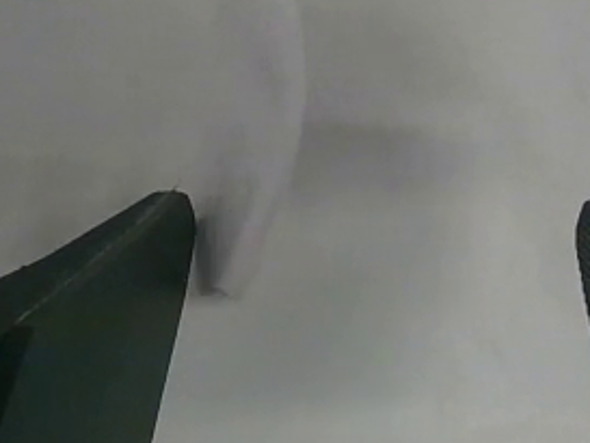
How far off is pixel x=217, y=336 from whoever took this picture (metres)?
about 0.188 metres
What distance is pixel x=338, y=78 from the camera at (metres)?
about 0.170 metres
Say whether pixel x=305, y=124 is located less than 0.3 metres from the camera that shot this. True or false?
true
Distance of pixel x=284, y=206 from the lens (metres)?
about 0.179 metres
Give me the depth of pixel x=537, y=37. Give it in metres.
about 0.176 metres
How far is pixel x=537, y=37 away from pixel x=284, y=206 (metres)?
about 0.065 metres
Could you estimate how far pixel x=124, y=59 is from the camera (metres)?
about 0.160 metres
